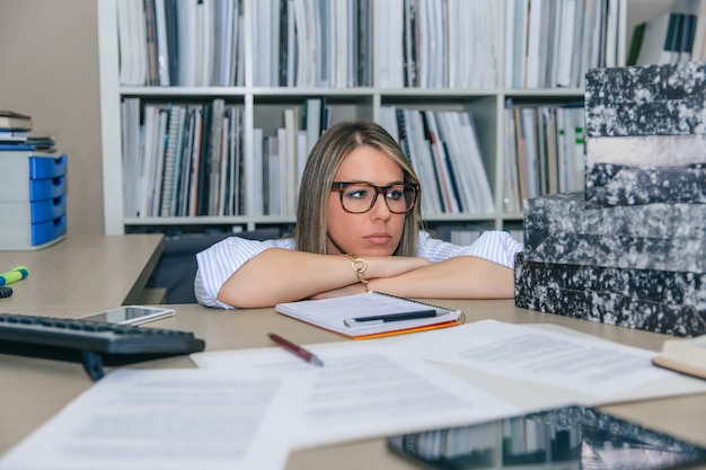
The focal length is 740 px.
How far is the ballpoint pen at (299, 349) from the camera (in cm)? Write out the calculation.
Edges: (267, 333), (323, 365)
Physical size across the line of sight ≈ 7.0 cm
Size in the image = √((323 − 267)² + (365 − 333)²) = 64 px
Depth = focal length × physical size ÷ size in the image = 740 × 7.0 ÷ 64 = 80.9 cm
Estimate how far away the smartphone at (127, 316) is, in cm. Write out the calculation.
Edges: (83, 316), (171, 316)
Physical size across the line of sight ≈ 12.8 cm
Size in the image = 171 − 83 = 88 px
Depth = focal length × physical size ÷ size in the image = 740 × 12.8 ÷ 88 = 107.6 cm
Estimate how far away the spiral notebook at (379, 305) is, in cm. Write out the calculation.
Edges: (275, 307), (462, 321)
Physical size across the line of sight ≈ 25.2 cm
Size in the image = √((462 − 275)² + (321 − 307)²) = 188 px
Depth = focal length × physical size ÷ size in the image = 740 × 25.2 ÷ 188 = 99.2 cm
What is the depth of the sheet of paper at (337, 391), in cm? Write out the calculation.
Edges: (192, 356), (517, 411)
Physical size across the line of sight ≈ 29.2 cm
Size in the image = √((517 − 192)² + (411 − 356)²) = 330 px
Depth = focal length × physical size ÷ size in the image = 740 × 29.2 ÷ 330 = 65.5 cm
